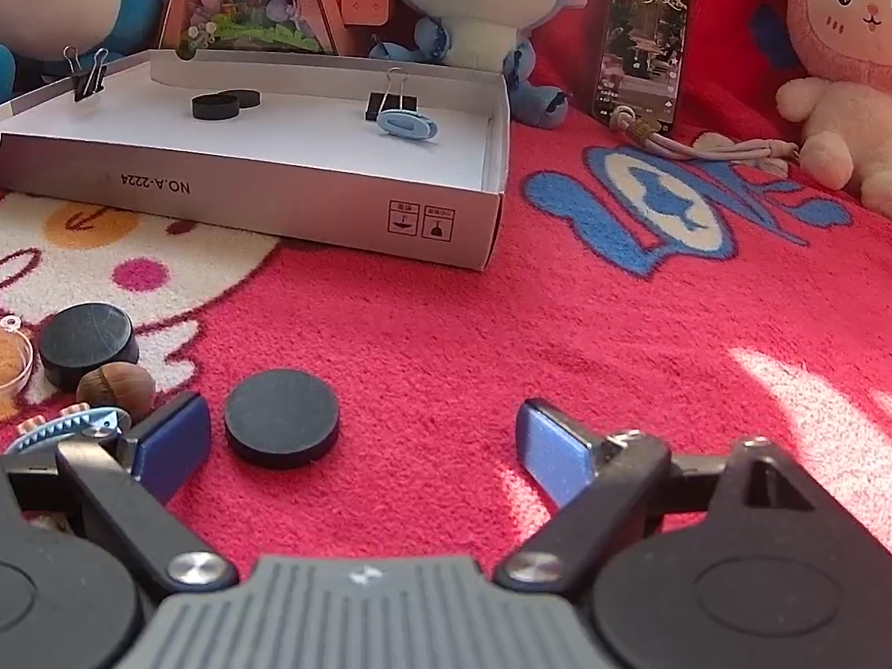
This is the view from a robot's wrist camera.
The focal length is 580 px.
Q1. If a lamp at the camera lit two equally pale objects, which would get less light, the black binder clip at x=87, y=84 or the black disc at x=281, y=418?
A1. The black binder clip.

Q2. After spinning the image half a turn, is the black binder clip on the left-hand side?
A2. No.

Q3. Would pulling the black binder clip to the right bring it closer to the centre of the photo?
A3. Yes.

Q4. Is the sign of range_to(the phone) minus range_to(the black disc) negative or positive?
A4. Positive.

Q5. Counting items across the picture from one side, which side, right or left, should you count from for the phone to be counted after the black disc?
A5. Left.

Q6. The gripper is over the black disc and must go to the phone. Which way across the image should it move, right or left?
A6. Right.

